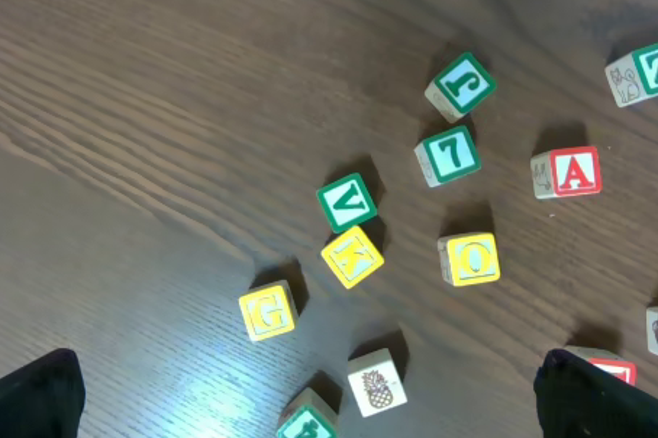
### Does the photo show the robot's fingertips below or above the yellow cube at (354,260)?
Below.

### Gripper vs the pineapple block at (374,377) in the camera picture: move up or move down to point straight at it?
Down.

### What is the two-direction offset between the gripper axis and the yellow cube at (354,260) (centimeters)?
Right 3.2 cm, down 8.8 cm.

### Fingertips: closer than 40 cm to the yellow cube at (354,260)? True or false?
True.

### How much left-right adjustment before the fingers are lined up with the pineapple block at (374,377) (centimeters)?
Right 4.4 cm.

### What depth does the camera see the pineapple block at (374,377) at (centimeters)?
29.7 cm.

